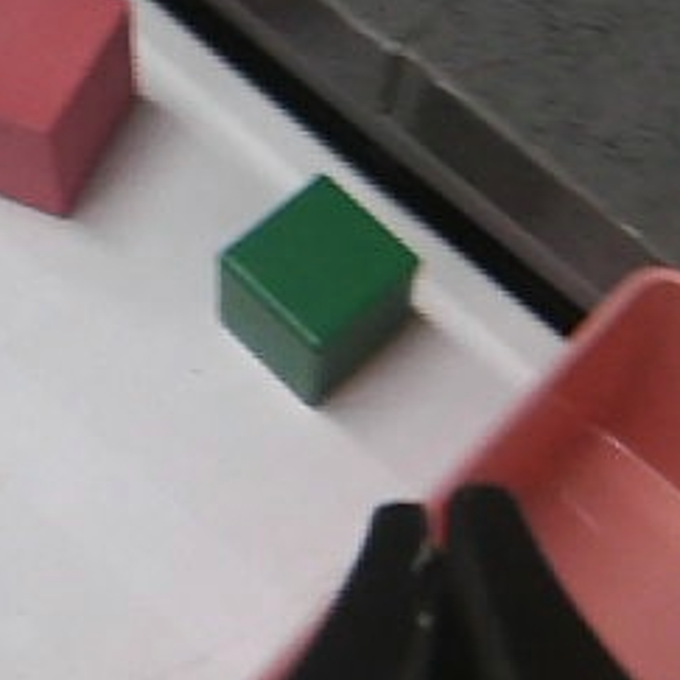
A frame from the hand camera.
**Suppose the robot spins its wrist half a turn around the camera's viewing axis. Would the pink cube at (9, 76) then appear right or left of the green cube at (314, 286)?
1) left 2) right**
2) right

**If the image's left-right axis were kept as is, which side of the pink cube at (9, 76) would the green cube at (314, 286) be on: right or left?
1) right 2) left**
1) right

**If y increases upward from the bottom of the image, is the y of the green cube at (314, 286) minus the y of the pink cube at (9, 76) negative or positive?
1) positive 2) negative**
2) negative

